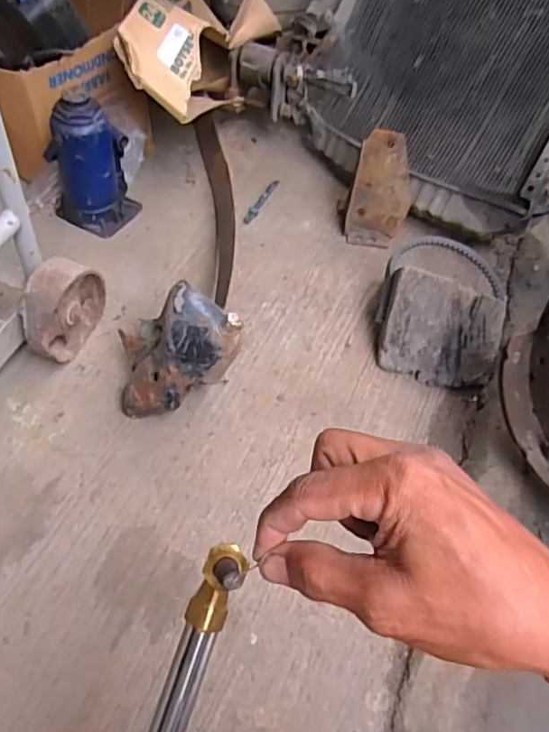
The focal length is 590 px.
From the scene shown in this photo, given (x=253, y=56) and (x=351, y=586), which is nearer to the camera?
(x=351, y=586)

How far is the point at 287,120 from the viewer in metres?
1.341

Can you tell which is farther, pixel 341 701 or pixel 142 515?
pixel 142 515

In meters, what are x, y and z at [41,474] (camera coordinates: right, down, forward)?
(-0.305, 0.142, 0.762)

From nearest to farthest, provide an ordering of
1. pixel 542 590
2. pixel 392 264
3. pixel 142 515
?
1. pixel 542 590
2. pixel 142 515
3. pixel 392 264

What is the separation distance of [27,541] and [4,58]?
1001 mm

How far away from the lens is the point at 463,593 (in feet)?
0.730

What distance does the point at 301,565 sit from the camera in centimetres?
25.8

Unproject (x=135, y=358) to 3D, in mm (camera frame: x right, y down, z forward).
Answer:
(-198, -10, 838)

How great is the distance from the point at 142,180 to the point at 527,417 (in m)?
0.848

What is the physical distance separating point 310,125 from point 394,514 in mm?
1195

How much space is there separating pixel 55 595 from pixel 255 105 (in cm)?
111.4

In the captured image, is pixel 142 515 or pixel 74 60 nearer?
pixel 142 515

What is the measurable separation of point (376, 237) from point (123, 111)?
1.739ft

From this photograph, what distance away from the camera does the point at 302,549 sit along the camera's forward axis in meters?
0.265

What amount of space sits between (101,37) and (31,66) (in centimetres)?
14.8

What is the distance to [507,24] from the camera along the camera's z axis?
1108 mm

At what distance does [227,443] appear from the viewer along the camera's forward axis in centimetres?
80.8

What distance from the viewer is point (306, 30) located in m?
1.146

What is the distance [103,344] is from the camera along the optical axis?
900 mm

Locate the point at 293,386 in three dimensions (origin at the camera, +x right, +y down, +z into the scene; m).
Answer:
(0.029, 0.032, 0.890)

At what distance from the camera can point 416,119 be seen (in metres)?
1.144

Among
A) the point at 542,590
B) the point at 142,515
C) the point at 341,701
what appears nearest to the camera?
the point at 542,590
